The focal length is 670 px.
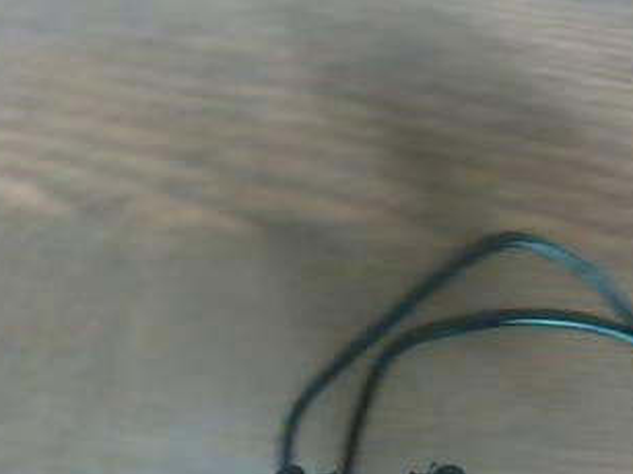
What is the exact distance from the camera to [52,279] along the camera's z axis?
276 millimetres

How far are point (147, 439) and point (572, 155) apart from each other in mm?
209

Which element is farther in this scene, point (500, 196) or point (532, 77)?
point (532, 77)

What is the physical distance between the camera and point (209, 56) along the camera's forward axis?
0.31 m

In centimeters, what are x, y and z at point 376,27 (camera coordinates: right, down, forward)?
(2.8, -9.7, 31.4)

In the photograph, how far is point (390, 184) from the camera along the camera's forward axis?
28.4cm

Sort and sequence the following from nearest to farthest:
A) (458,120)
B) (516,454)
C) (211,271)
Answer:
1. (516,454)
2. (211,271)
3. (458,120)

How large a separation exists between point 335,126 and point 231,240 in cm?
6.7

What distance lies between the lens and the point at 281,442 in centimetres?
24.8

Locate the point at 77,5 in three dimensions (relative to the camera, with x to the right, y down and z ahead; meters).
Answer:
(-0.110, -0.107, 0.325)

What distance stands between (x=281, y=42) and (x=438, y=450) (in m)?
0.19

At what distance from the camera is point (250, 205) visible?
284mm

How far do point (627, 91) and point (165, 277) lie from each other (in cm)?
21.9

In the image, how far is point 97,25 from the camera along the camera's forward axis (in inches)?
12.61

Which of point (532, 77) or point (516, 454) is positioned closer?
point (516, 454)

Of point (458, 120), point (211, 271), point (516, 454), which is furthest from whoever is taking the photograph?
point (458, 120)

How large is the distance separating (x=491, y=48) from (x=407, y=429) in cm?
17.7

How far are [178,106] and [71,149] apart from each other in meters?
0.05

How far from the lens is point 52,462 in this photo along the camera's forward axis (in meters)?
0.25

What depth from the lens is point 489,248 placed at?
0.892 feet

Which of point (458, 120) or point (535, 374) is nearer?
point (535, 374)

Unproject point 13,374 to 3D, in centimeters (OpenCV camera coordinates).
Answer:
(-11.5, 5.3, 26.2)

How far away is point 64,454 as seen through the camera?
9.86 inches
